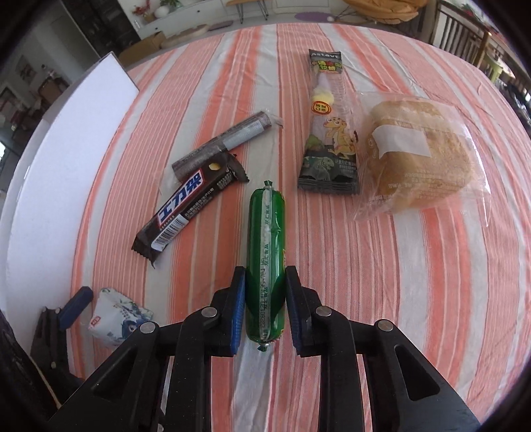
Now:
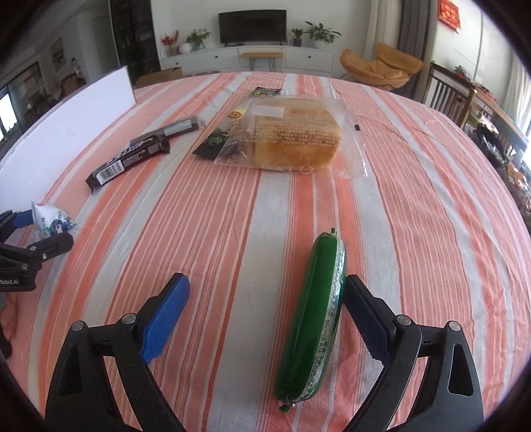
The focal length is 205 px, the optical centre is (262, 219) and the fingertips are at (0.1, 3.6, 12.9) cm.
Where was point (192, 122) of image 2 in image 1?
[264, 124]
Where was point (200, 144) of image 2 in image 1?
[300, 167]
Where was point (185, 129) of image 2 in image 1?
[255, 134]
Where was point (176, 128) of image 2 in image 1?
[241, 135]
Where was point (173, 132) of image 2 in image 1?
[239, 142]
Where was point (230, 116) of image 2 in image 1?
[317, 110]
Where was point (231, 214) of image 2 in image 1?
[380, 281]
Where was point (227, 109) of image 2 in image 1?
[290, 89]
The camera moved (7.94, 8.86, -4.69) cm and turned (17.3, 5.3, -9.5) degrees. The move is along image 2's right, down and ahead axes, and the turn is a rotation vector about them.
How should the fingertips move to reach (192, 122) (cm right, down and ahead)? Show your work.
Same point in image 1: (264, 124)
Lens distortion: too large to triangulate
Depth by eye ≈ 21.8 cm
Right of the camera ≈ -8.4 cm
Down from the camera ≈ -11.7 cm
From the fingertips = (right, down, depth) − fingertips = (-8.4, -11.7, 21.8) − (0.1, 3.6, 12.9) = (-8.5, -15.3, 8.9) cm
Between the fingers? no
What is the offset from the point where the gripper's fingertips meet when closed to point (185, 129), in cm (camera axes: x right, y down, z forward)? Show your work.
Same point in image 1: (255, 134)
Lens distortion: too large to triangulate
Depth by eye ≈ 21.7 cm
Right of the camera ≈ -9.2 cm
Down from the camera ≈ -10.8 cm
From the fingertips = (right, down, depth) − fingertips = (-9.2, -10.8, 21.7) − (0.1, 3.6, 12.9) = (-9.3, -14.4, 8.8) cm
Between the fingers? no
